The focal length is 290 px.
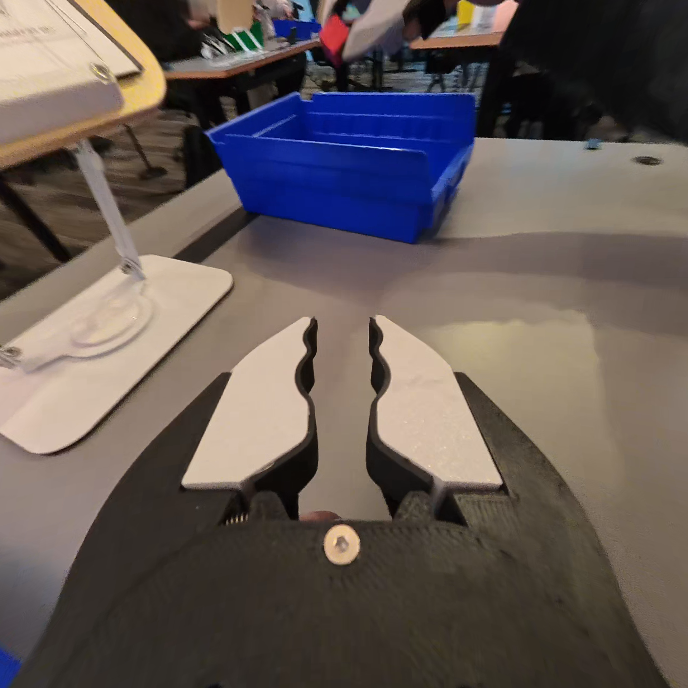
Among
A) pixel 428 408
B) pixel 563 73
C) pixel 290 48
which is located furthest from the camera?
pixel 290 48

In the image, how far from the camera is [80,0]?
221mm

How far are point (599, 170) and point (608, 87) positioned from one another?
263mm

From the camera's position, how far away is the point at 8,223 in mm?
2239

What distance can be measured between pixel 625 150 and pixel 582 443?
559 millimetres

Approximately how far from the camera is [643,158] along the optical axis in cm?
44.2

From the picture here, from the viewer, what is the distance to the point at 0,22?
0.605 feet

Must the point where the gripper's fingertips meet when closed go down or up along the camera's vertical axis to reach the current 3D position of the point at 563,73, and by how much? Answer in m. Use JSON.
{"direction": "up", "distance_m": 0.221}

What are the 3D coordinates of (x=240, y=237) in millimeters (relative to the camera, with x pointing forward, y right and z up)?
(393, -140, 146)

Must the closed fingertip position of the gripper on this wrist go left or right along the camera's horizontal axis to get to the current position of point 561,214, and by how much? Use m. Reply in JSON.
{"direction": "right", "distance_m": 0.273}

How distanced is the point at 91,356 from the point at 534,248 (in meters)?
0.47

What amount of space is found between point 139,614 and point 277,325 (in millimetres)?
248

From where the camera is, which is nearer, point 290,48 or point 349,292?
point 349,292

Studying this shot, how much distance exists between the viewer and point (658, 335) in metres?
0.23

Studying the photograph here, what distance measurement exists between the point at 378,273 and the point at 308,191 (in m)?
0.14

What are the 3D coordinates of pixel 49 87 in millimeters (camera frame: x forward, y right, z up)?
(175, -178, 155)

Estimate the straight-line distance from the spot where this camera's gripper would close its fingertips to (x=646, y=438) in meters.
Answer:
0.21

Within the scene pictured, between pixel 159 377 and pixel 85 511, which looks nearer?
pixel 85 511

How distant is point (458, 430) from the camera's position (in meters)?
0.07

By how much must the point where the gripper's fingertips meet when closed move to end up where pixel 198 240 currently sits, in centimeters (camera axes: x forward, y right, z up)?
(25.1, -19.8, 13.0)

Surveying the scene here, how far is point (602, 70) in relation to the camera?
9.11 inches

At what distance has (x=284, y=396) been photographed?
84 mm

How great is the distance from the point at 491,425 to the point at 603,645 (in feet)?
0.13

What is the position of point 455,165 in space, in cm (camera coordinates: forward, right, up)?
(35.4, 13.7, 21.9)

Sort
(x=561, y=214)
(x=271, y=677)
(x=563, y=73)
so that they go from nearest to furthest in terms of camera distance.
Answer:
(x=271, y=677), (x=563, y=73), (x=561, y=214)

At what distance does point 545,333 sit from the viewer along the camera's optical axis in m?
0.25

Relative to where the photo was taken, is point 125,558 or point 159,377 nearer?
point 125,558
